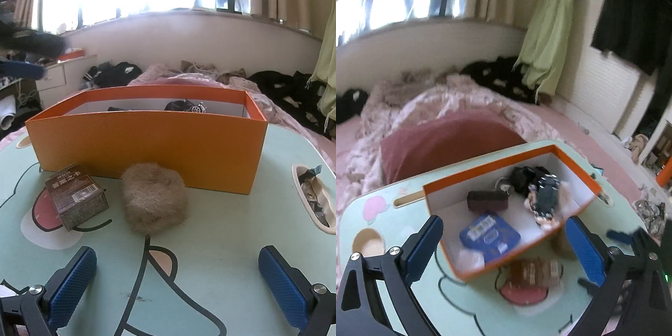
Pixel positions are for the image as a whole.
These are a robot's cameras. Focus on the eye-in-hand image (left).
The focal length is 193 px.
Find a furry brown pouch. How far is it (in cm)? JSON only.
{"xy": [154, 198], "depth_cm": 12.0}
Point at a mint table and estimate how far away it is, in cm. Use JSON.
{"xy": [224, 231], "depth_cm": 13.1}
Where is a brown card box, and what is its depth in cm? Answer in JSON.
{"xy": [76, 196], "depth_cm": 13.2}
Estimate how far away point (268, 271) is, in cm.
9.1
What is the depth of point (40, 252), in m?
0.113
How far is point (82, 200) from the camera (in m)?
0.129
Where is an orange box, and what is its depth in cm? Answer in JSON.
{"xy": [146, 143], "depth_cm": 14.5}
